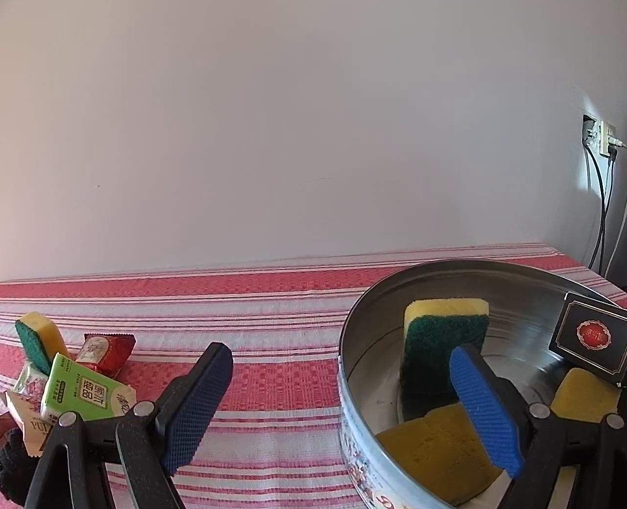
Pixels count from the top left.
Tell me the distance from the camera to the spot at pixel (382, 137). Reply in plain English.
=> The estimated depth of the spot at pixel (382, 137) from the camera is 37.6 centimeters.
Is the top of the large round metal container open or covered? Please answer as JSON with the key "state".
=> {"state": "open"}
Please give distance of the spot at pixel (585, 312) from the spot at pixel (185, 230). Reply in plain English.
=> distance from the spot at pixel (585, 312) to the spot at pixel (185, 230) is roughly 45.5 centimeters
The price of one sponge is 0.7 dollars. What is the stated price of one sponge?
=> The stated price of one sponge is 0.7 dollars.
Estimate how far the spot at pixel (234, 425) lies from the spot at pixel (422, 441) in the physical scene. Reply in plain English.
=> Taking depth into account, the spot at pixel (422, 441) and the spot at pixel (234, 425) are 12.3 centimeters apart.
Tell me the distance between the sponges @ (445, 318) and the desk @ (263, 298). Reply in plain English.
=> The straight-line distance between the sponges @ (445, 318) and the desk @ (263, 298) is 21.8 centimeters.
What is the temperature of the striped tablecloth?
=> Cannot be determined from the photo.
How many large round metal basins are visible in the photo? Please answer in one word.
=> One
